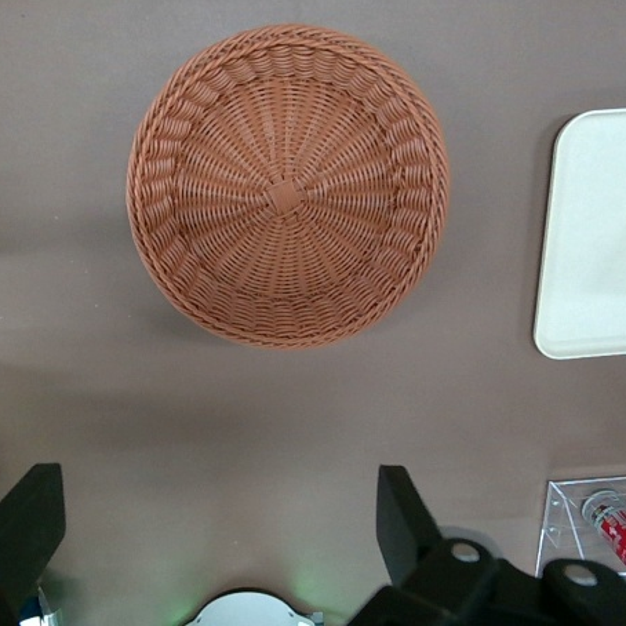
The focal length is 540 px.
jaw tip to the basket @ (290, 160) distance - 40.3 cm.
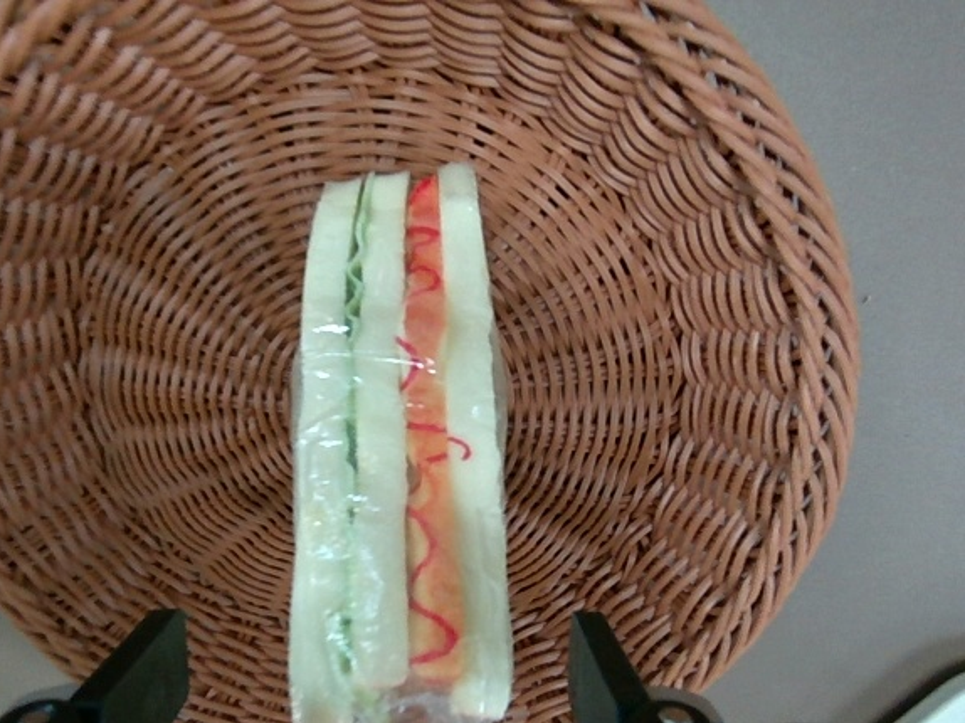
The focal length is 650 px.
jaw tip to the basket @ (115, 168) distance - 16.8 cm.
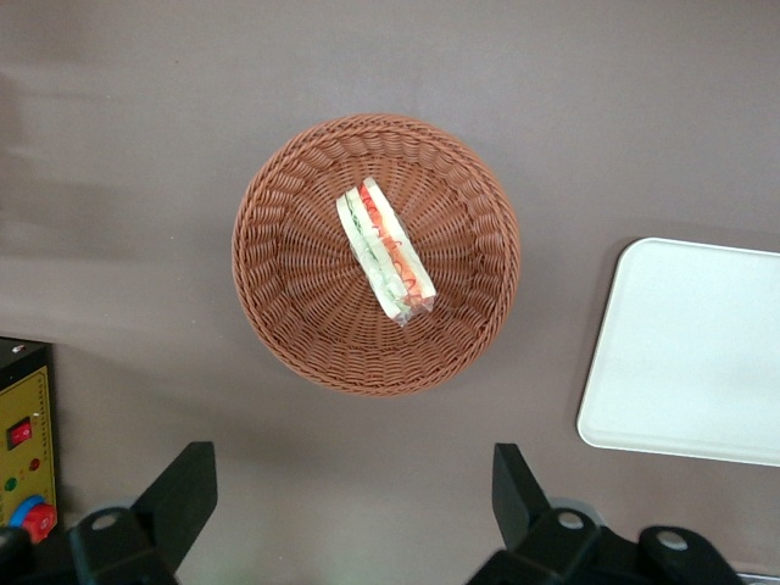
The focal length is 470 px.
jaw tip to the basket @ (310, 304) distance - 38.5 cm.
